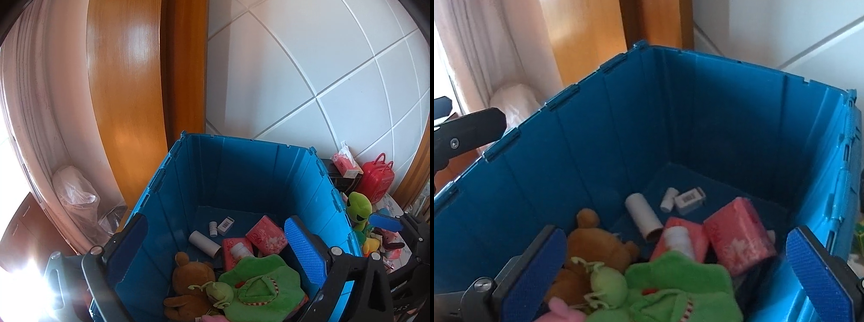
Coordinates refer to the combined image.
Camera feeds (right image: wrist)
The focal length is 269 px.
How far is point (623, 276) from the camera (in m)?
0.367
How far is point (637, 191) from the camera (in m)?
0.593
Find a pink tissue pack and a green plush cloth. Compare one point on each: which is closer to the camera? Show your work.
Pink tissue pack: pixel (739, 241), depth: about 41.9 cm
Green plush cloth: pixel (670, 308), depth: about 31.9 cm
Compare the depths: 31.9 < 41.9
Closer: green plush cloth
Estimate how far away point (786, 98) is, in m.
0.412
